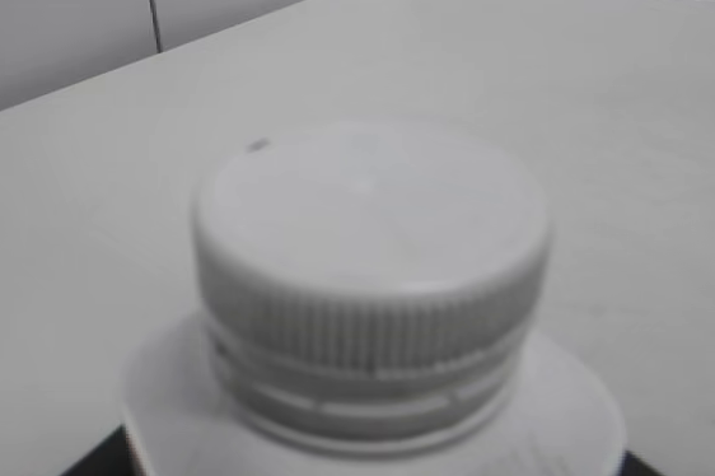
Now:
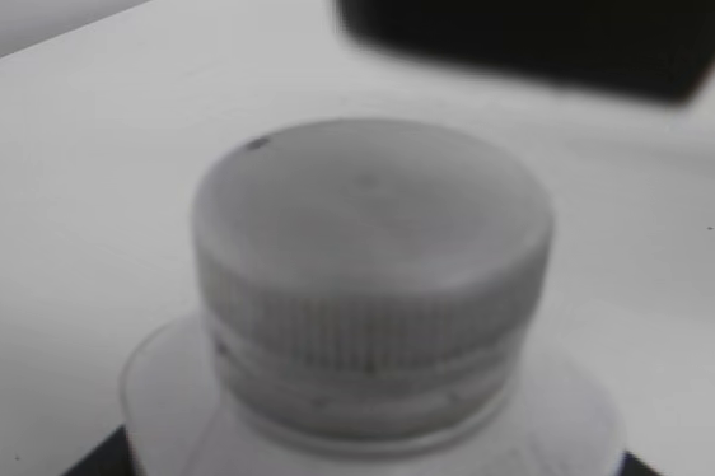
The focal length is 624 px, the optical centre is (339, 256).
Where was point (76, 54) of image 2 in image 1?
[263, 39]
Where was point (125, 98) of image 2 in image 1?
[313, 80]
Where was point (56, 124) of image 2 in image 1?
[258, 98]
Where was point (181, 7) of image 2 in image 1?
[349, 2]
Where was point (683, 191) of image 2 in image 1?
out of view
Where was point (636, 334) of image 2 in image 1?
out of view
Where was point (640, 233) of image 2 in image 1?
out of view
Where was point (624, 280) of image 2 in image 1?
out of view
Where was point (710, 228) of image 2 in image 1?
out of view
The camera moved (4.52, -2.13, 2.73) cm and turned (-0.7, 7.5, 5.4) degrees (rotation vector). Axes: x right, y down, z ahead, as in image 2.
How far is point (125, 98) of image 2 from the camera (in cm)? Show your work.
Same point in image 1: (313, 80)
Lens distortion: small
With the camera's turn undone = (313, 80) rotated by (0.7, -7.5, -5.4) degrees = (213, 76)
Shift in x = 213 - 125 = 88 px
Pixels from centre = 213 - 339 = -126 px
Depth = (focal length × move right - pixels from centre × move ahead) / shift = (624 × 4.52 - (-126) × 2.73) / 88 = (2820.48 - (-343.98)) / 88 = 3164.46 / 88 = 36.0 cm
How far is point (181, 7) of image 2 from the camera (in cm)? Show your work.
Same point in image 1: (349, 2)
Lens distortion: small
With the camera's turn undone = (349, 2) rotated by (0.7, -7.5, -5.4) degrees = (242, -5)
Shift in x = 242 - 181 = 61 px
Pixels from centre = 242 - 339 = -97 px
Depth = (focal length × move right - pixels from centre × move ahead) / shift = (624 × 4.52 - (-97) × 2.73) / 61 = (2820.48 - (-264.81)) / 61 = 3085.29 / 61 = 50.6 cm
